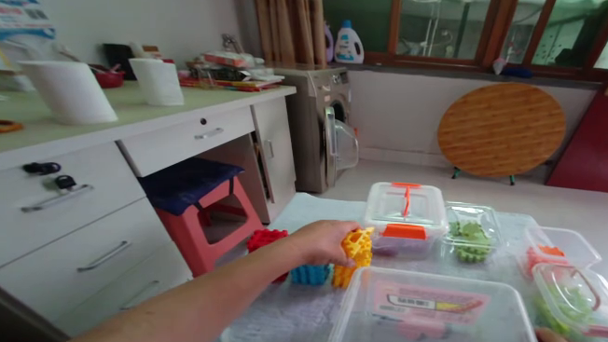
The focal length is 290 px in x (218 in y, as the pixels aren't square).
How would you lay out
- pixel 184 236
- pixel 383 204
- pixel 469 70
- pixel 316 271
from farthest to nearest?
1. pixel 469 70
2. pixel 184 236
3. pixel 383 204
4. pixel 316 271

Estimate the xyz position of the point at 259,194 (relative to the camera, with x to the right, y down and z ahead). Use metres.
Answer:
(-0.184, 0.145, 1.376)

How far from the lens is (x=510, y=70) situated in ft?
5.532

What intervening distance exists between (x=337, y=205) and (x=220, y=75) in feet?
2.746

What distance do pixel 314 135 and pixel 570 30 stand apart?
1.950 m

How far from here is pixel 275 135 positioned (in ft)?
4.357

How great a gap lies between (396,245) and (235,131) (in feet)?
2.572

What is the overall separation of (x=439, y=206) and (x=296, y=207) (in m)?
0.342

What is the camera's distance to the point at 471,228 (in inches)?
19.91

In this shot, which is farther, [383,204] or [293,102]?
[293,102]

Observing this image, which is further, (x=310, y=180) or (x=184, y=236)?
(x=310, y=180)

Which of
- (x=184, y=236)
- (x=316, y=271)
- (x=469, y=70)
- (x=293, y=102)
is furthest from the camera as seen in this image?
(x=469, y=70)

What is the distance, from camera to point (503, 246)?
19.23 inches

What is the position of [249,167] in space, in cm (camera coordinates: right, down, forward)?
(-19.9, -1.2, 125.9)

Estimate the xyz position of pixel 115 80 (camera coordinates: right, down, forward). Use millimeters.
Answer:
(-568, -372, 1182)

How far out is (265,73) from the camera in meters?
1.319

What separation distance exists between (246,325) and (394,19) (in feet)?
7.105

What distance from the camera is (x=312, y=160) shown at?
5.600 feet

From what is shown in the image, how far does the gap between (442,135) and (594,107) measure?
94.2 cm

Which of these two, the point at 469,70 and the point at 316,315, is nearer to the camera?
the point at 316,315

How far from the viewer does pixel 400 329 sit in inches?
13.89

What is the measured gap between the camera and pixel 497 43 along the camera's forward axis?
1659 millimetres

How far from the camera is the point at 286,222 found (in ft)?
2.125
